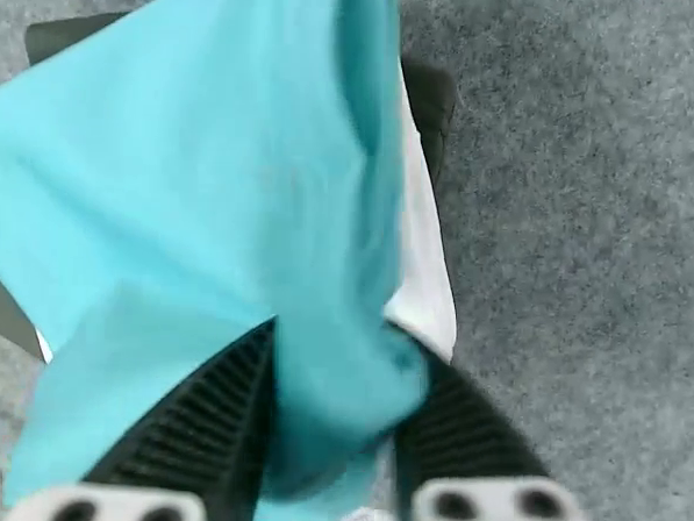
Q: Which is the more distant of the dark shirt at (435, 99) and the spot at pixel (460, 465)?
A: the dark shirt at (435, 99)
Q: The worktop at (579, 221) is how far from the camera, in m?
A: ~0.211 metres
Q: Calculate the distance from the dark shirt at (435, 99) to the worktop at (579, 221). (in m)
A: ~0.077 metres
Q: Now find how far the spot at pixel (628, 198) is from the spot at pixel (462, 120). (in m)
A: ~0.072 metres
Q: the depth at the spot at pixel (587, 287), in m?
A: ~0.214 metres
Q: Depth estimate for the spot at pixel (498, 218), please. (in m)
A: ~0.214 metres
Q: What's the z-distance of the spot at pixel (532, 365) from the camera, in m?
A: ~0.218 metres
